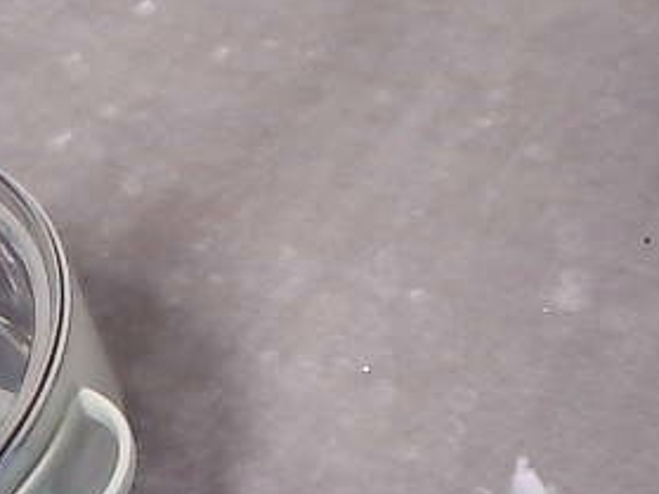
How much distance separates the camera from the surface at (336, 17)? Answer in a sentence.
From the viewpoint of this photo, the surface at (336, 17) is 731 millimeters away.
Quick sanity check: the surface at (244, 332) more than 900 millimeters out from the camera? Answer yes or no.
No.
Work out how far the surface at (126, 429) is from the camera's viewpoint. Answer in a sentence.
The distance from the camera to the surface at (126, 429) is 363 millimeters.
Camera-to-surface at (577, 251) range? Answer in a sentence.
The camera sees the surface at (577, 251) at a depth of 579 millimeters.
Tell me the distance from the viewpoint to the surface at (272, 31). Answer in a sentence.
Seen from the camera, the surface at (272, 31) lies at a depth of 724 millimeters.
